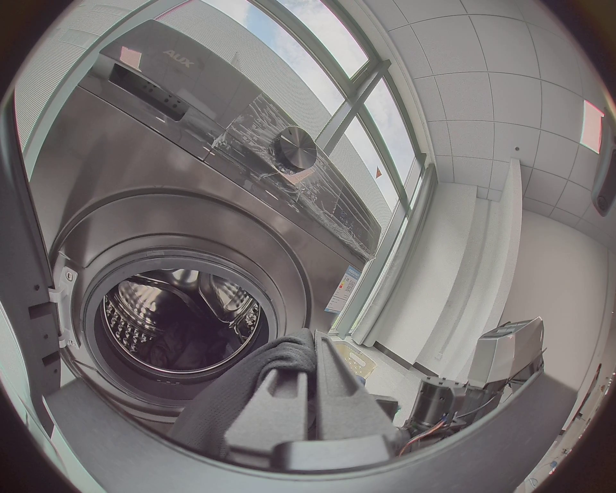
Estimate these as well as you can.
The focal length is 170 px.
Tell me whether point <399, 274> is closer to the camera than point <160, 314>. (Y/N)
=> N
Tell me whether point <365, 171> is closer to the camera than point <360, 331>. (Y/N)
=> Y
Checking: how far is point <386, 345> from my camera right now? Answer in centimeters.
=> 192 centimetres
How far do you reckon point <399, 274> is from point <365, 171>? Answer in centimeters.
=> 139 centimetres
How far does the camera sit from point <374, 318>? Answer in centimeters.
=> 189 centimetres
What depth would a depth sensor at the camera report for point <453, 203>? Answer in centimeters.
=> 210 centimetres
